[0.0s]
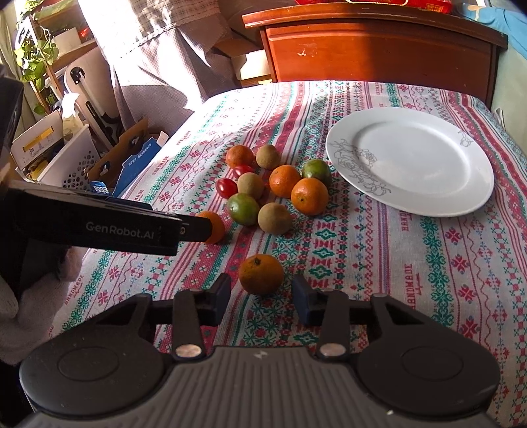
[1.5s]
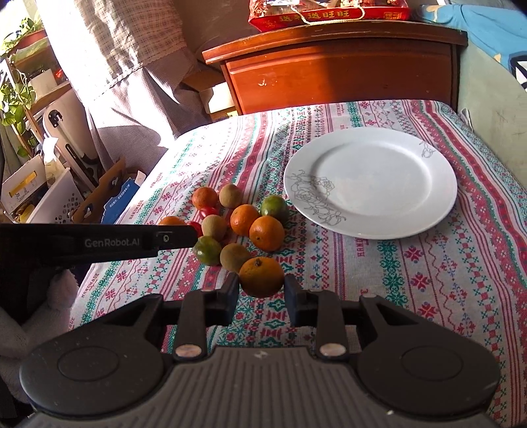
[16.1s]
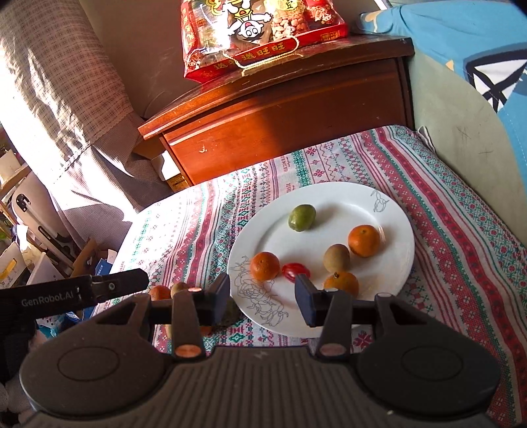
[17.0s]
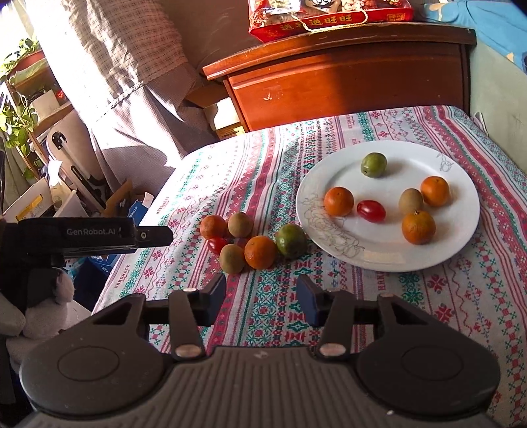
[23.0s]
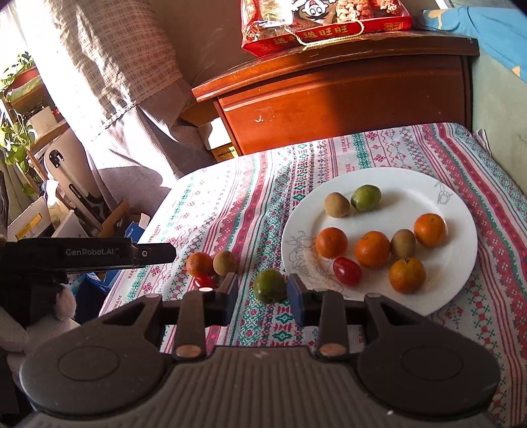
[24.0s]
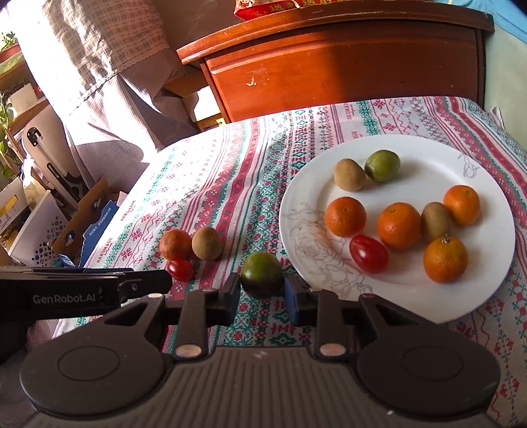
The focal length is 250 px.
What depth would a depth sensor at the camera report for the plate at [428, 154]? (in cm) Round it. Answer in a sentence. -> The depth at the plate at [428, 154] is 20 centimeters.
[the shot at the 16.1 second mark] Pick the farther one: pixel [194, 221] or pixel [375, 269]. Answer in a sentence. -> Given pixel [194, 221] and pixel [375, 269], the farther one from the lens is pixel [194, 221].
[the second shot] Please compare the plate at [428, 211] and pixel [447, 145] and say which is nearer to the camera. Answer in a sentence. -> For the plate at [428, 211] versus pixel [447, 145], closer to the camera is the plate at [428, 211].
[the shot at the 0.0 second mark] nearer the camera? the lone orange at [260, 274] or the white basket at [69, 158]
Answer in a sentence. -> In the comparison between the lone orange at [260, 274] and the white basket at [69, 158], the closer to the camera is the lone orange.
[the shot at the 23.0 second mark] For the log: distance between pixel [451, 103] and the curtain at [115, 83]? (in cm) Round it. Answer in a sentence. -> distance from pixel [451, 103] to the curtain at [115, 83] is roughly 70 centimeters
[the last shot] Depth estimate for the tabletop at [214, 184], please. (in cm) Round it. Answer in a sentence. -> The distance from the camera to the tabletop at [214, 184] comes out to 29 centimeters.
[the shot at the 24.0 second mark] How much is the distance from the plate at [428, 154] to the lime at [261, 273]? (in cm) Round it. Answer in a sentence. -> The plate at [428, 154] and the lime at [261, 273] sit about 20 centimeters from each other.
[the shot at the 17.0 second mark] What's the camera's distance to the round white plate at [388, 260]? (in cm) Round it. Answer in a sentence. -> The distance from the camera to the round white plate at [388, 260] is 18 centimeters.
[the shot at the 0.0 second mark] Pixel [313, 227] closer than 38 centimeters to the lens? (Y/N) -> Y
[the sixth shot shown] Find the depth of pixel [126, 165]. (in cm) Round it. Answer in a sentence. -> The depth of pixel [126, 165] is 55 centimeters.
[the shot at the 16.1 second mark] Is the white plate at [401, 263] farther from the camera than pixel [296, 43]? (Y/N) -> N
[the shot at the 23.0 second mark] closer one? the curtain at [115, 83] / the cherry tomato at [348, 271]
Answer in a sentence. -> Of the two, the curtain at [115, 83] and the cherry tomato at [348, 271], the one nearest the camera is the cherry tomato.
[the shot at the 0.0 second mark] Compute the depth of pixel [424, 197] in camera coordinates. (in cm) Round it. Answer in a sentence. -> The distance between the lens and pixel [424, 197] is 19 centimeters.
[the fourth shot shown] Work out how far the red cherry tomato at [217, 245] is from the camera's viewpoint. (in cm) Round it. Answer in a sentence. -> The photo places the red cherry tomato at [217, 245] at a depth of 26 centimeters.
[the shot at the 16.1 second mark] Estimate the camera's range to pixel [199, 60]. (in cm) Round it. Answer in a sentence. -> Seen from the camera, pixel [199, 60] lies at a depth of 49 centimeters.
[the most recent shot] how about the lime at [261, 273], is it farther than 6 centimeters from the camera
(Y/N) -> Y
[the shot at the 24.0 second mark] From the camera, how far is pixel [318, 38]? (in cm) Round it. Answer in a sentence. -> In camera coordinates, pixel [318, 38] has a depth of 26 centimeters.
